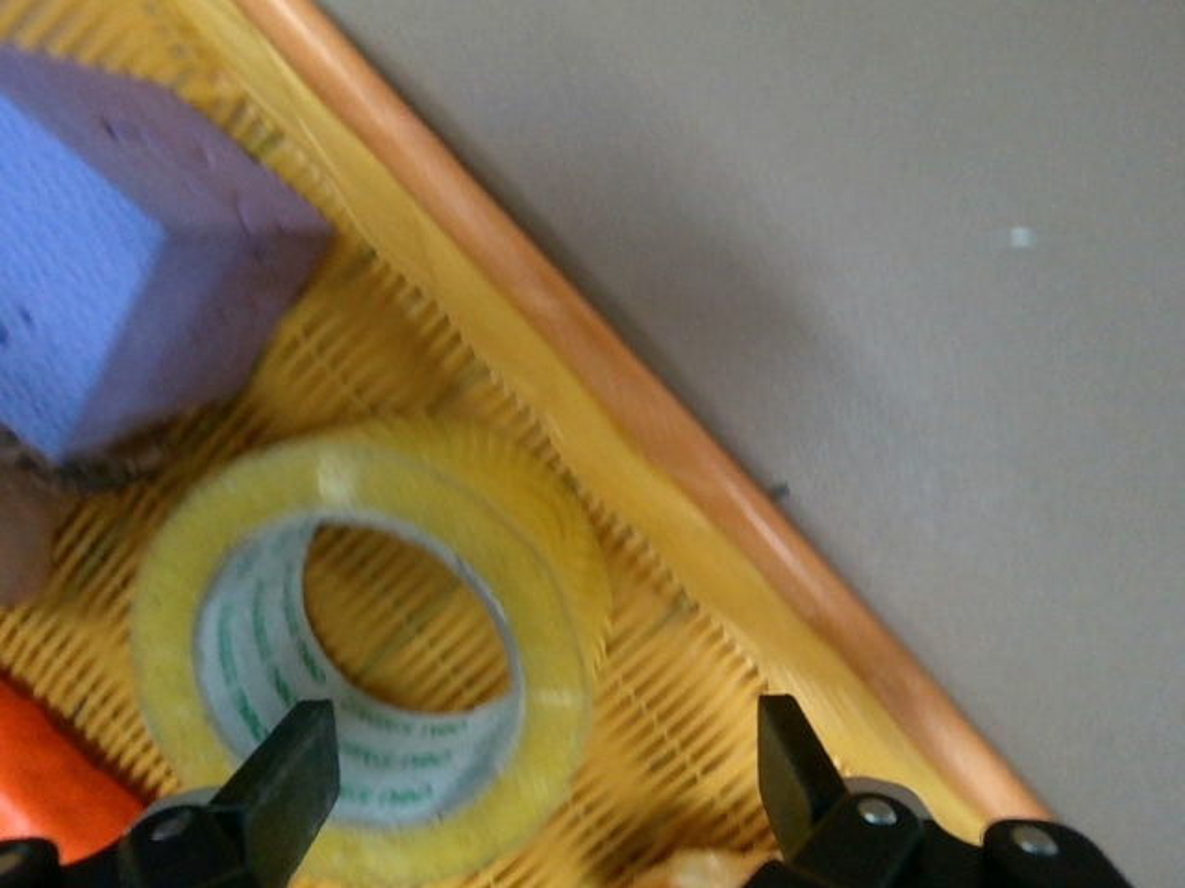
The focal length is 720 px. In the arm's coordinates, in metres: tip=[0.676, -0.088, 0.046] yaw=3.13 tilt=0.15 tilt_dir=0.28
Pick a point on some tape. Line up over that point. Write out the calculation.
Tape: pixel (447, 790)
Going straight down, the gripper lands at: (549, 707)
Gap right in the picture ~ -0.027 m
Gap up in the picture ~ -0.025 m
Picture right, in the arm's axes = (cos(yaw), sin(yaw)) = (cos(3.13), sin(3.13)) = (-1.000, 0.012)
Picture up, in the arm's axes = (-sin(yaw), cos(yaw)) = (-0.012, -1.000)
Move = gap right * picture right + gap up * picture up = -0.027 * (-1.000, 0.012) + (-0.025) * (-0.012, -1.000) = (0.027, 0.025) m
Goal = tip + move = (0.676, -0.088) + (0.027, 0.025) = (0.703, -0.063) m
Length of the move = sqrt(0.027**2 + 0.025**2) = 0.037 m
Already lined up (within 0.02 m)? 0.037 >= 0.02, so no
